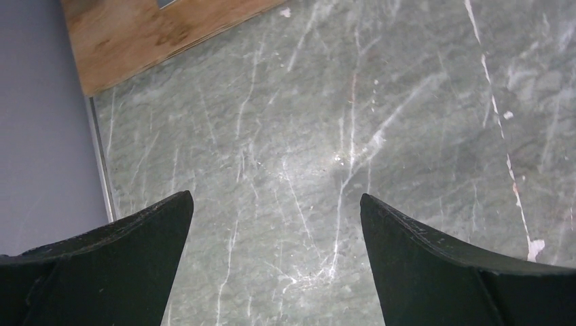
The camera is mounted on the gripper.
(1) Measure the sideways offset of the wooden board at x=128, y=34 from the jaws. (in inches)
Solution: left 8.6 in
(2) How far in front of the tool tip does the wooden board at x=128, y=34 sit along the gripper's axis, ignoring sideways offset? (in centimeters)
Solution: 31.7 cm
